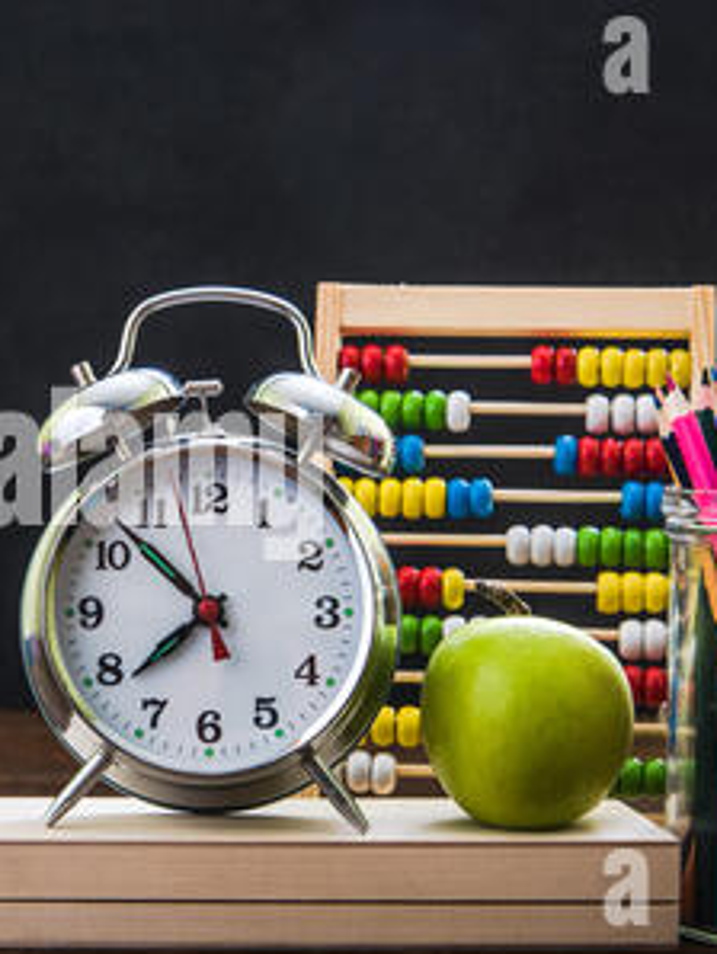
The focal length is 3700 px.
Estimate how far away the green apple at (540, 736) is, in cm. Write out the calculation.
Opposite edges: (526, 615), (526, 831)
Physical span ≈ 6.4 cm
Apparent span = 831 - 615 = 216 px
Depth = focal length · physical span / apparent span = 3700 · 6.4 / 216 = 109.6 cm
